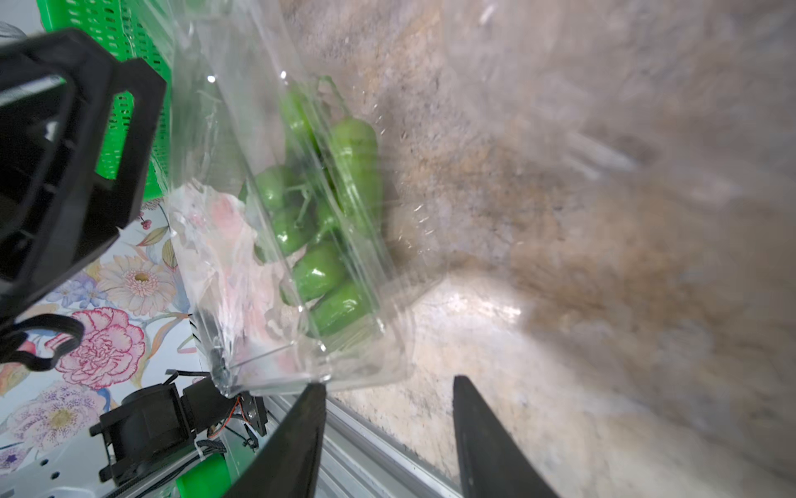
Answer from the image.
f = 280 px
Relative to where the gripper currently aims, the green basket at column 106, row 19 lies 0.271 m to the left and 0.144 m up.
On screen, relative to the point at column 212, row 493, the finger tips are higher.
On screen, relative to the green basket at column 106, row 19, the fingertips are lower.
